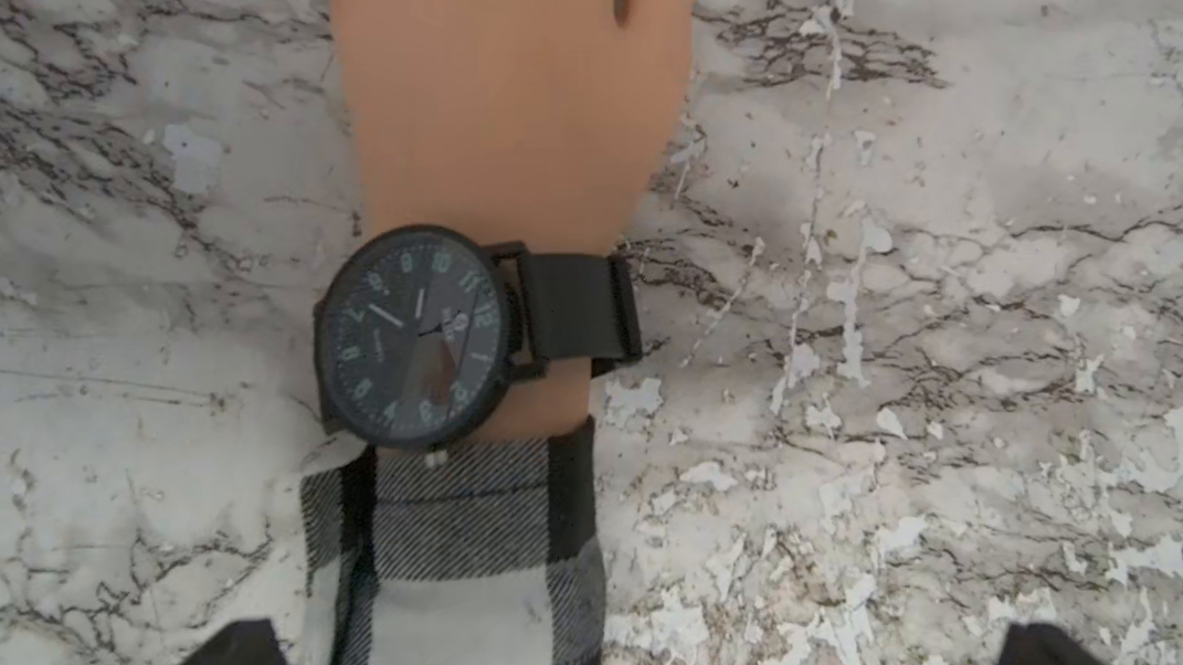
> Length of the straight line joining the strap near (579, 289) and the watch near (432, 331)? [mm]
roughly 31 mm
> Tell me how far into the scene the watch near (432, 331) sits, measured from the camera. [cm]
roughly 14.1 cm
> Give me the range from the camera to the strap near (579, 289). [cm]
roughly 15.4 cm
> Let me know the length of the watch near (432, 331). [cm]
roughly 6.6 cm
